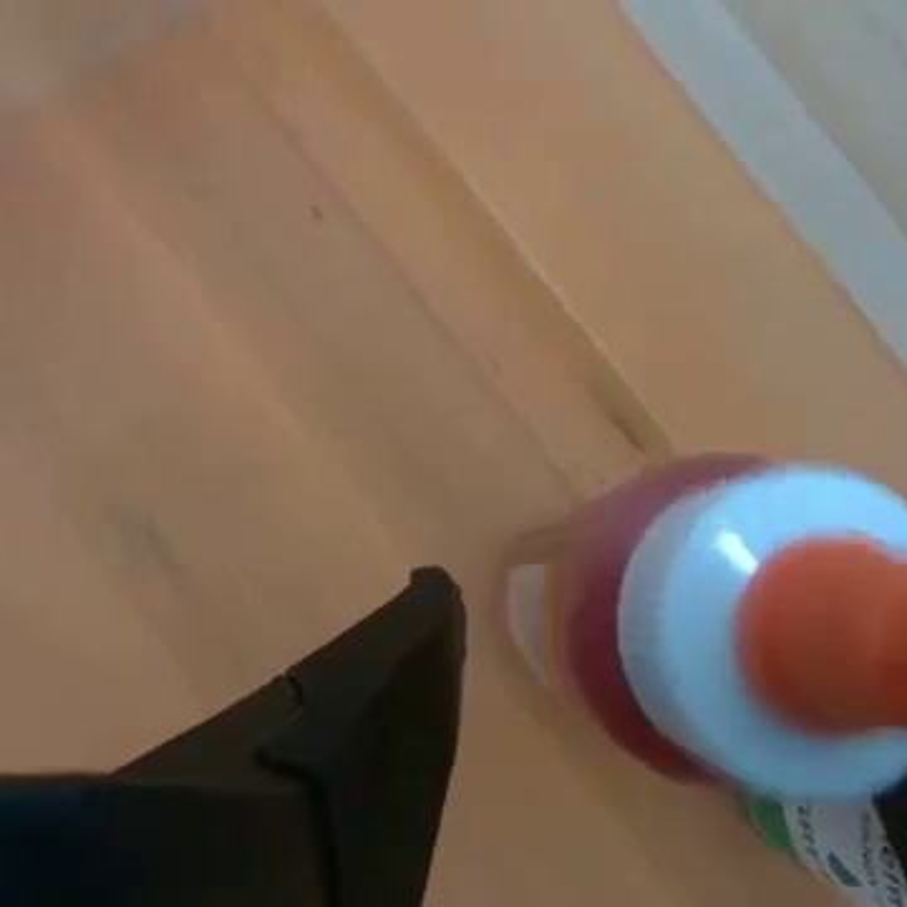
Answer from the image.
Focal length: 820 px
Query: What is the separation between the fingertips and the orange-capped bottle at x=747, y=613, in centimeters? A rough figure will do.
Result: 4
